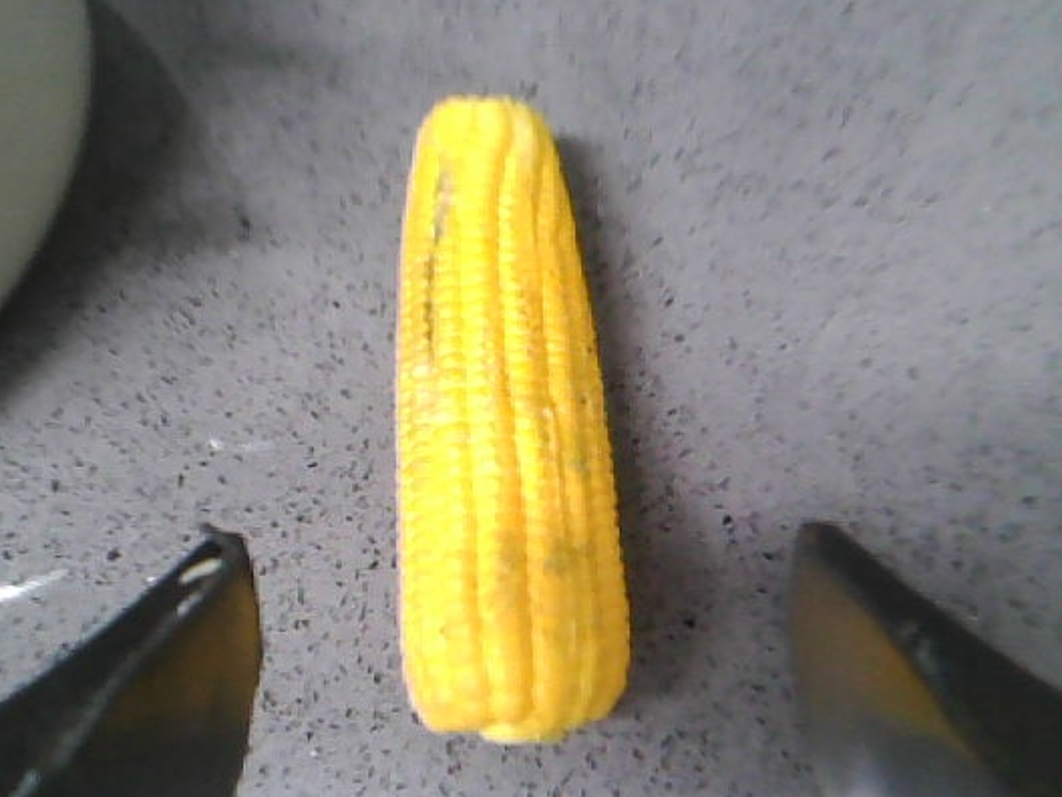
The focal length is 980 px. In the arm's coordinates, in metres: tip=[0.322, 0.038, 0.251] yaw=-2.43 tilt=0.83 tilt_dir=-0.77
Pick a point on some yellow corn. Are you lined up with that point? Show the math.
Yellow corn: pixel (513, 596)
Where the gripper would land if lowered straight down: (572, 688)
Error right in the picture ≈ -0.010 m
Error up in the picture ≈ 0.017 m
Picture right, in the arm's axes = (cos(yaw), sin(yaw)) = (cos(-2.43), sin(-2.43)) = (-0.757, -0.653)
Picture up, in the arm's axes = (-sin(yaw), cos(yaw)) = (0.653, -0.757)
Move = error right × picture right + error up × picture up = -0.010 × (-0.757, -0.653) + 0.017 × (0.653, -0.757) = (0.019, -0.006) m
New position = tip + move = (0.322, 0.038) + (0.019, -0.006) = (0.341, 0.032) m
Distance to move = √(0.019² + (-0.006)²) = 0.01992 m
Lined up (within 0.02 m)? 0.01992 < 0.02, so yes
